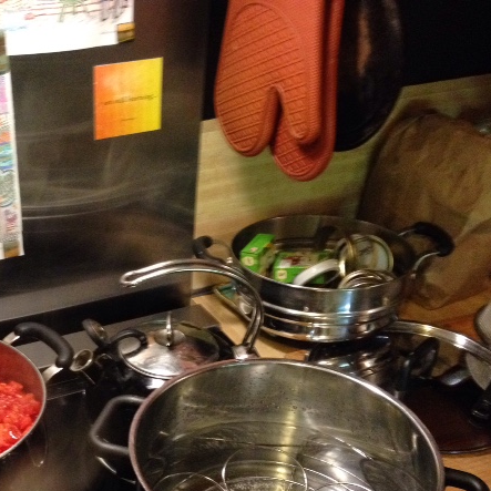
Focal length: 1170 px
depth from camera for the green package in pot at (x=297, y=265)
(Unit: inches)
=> The green package in pot at (x=297, y=265) sits about 62.9 in away.
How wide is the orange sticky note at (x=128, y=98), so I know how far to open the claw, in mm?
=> 98 mm
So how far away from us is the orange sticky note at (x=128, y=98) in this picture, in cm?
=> It's about 148.0 cm away.
